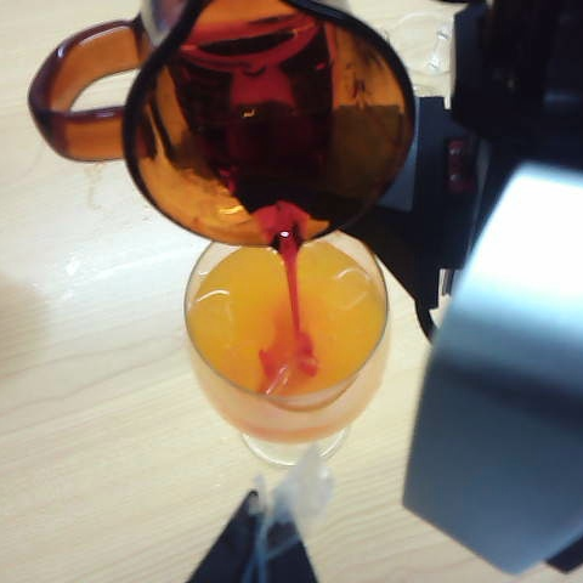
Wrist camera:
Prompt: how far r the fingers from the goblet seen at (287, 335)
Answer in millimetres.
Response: 95 mm

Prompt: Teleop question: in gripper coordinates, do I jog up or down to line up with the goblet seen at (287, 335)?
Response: down

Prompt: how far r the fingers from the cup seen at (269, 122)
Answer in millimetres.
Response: 81 mm

